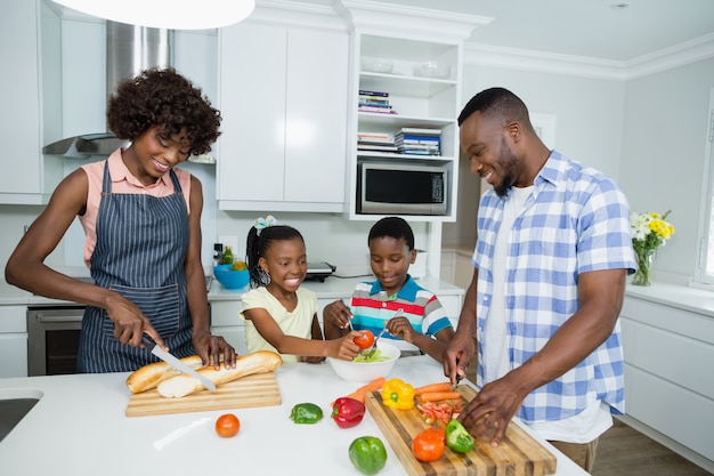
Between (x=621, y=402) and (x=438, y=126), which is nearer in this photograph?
(x=621, y=402)

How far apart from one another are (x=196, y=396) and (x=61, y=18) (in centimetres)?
263

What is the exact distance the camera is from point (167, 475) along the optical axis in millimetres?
863

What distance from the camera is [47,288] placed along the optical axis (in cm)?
127

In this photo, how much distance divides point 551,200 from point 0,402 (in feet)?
4.71

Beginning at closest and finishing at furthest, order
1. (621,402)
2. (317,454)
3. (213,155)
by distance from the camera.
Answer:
(317,454) < (621,402) < (213,155)

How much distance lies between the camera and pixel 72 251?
2.95 meters

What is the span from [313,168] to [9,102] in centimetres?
156

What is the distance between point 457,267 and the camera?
5.44 metres

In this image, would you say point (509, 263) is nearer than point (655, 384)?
Yes

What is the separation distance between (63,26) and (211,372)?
2.55 m

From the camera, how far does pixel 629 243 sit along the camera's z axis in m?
1.11

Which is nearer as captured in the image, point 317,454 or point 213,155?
point 317,454

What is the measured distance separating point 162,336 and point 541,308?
1088 mm

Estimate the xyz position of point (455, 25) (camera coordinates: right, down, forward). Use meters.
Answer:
(0.57, -1.23, 2.93)

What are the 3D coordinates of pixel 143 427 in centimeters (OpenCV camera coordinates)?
(-44, 39, 103)

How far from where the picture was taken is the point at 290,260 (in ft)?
5.23

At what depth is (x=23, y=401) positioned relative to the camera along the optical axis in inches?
49.3

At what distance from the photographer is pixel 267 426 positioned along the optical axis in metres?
1.06

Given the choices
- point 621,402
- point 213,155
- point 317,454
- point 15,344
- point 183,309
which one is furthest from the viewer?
point 213,155

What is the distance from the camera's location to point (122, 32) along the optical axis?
2680 millimetres

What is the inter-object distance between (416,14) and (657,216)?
6.33 feet

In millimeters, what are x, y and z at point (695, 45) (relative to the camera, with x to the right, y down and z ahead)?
(2139, -1219, 3197)
